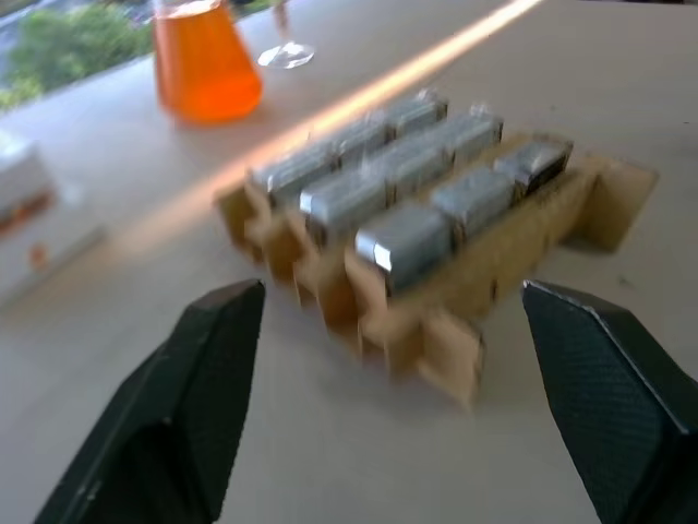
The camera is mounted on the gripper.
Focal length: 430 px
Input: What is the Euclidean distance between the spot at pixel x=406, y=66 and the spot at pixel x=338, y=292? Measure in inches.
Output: Around 12.5 in.
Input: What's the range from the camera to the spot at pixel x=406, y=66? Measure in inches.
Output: Around 16.9 in.
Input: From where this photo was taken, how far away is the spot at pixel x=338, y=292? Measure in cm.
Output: Around 19.9 cm.
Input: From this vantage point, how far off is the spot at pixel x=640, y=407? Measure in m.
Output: Around 0.062 m.
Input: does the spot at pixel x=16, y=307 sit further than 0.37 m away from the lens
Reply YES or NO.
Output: NO.
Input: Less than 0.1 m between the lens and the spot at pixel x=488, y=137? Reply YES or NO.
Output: NO.
